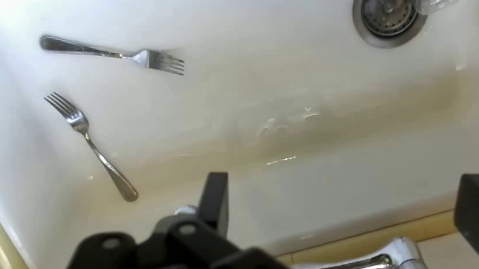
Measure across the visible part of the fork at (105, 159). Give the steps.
Real span ≈ 21.0 cm
Opposite edges: (52, 92), (137, 198)
Span in pixels = √((137 - 52)² + (198 - 92)²) = 136 px
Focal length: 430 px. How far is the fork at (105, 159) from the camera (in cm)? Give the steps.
Distance from the camera = focal length × real span / span in pixels = 430 × 21.0 / 136 = 66.4 cm
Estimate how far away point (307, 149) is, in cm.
68.3
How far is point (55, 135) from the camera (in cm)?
65.9
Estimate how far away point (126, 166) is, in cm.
68.8
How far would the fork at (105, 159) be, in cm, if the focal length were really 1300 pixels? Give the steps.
Distance from the camera = focal length × real span / span in pixels = 1300 × 21.0 / 136 = 200.7 cm
